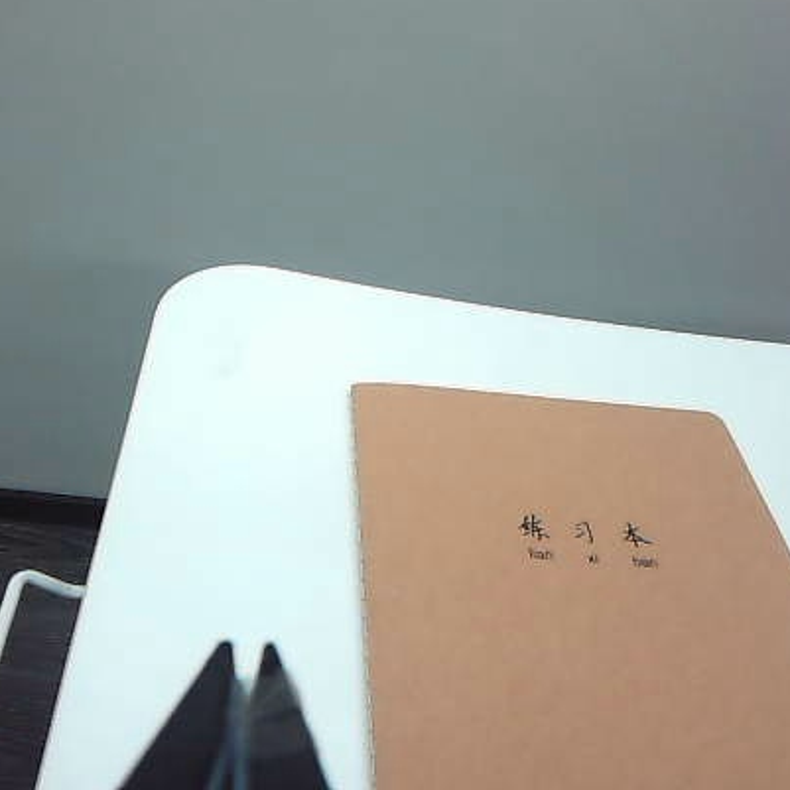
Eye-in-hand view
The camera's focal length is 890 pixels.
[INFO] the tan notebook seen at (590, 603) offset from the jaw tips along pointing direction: 0.181 m
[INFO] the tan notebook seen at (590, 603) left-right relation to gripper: right
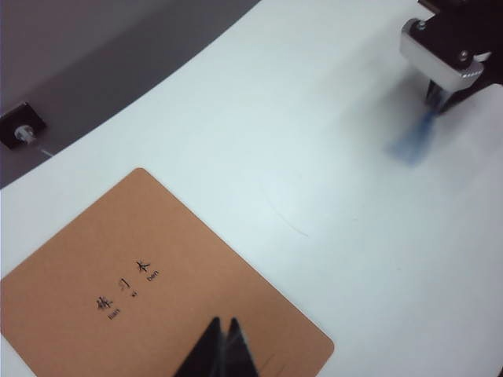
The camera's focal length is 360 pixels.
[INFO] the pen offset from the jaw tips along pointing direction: 0.310 m
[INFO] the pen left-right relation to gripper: right
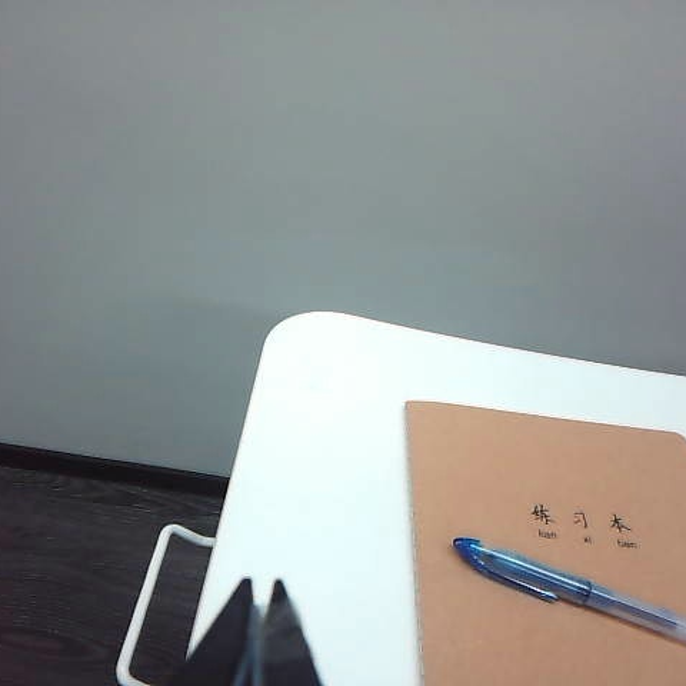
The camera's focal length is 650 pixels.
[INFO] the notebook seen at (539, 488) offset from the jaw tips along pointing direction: 0.222 m
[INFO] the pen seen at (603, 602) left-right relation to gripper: right
